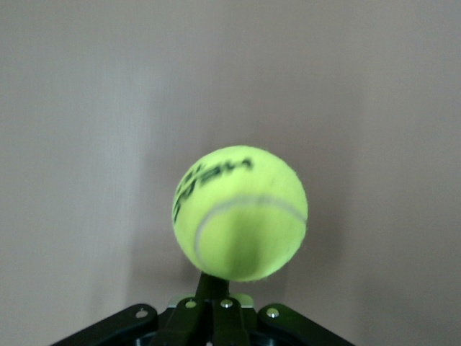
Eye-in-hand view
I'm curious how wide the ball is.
6.1 cm
